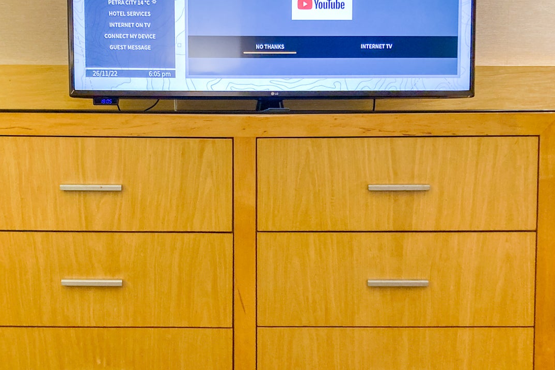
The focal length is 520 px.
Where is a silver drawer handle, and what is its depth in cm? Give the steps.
Pixel: (398, 282)
Edge pixels: (368, 283), (428, 282)
Size in the image = √((428 - 368)² + (283 - 282)²) = 60 px
Real size ≈ 13.4 cm
Distance = focal length · real size / size in the image = 520 · 13.4 / 60 = 116.1 cm
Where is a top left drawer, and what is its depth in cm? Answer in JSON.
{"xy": [91, 183], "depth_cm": 119.4}
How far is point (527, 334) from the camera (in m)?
1.189
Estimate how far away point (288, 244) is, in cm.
119.1
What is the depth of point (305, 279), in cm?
119.1
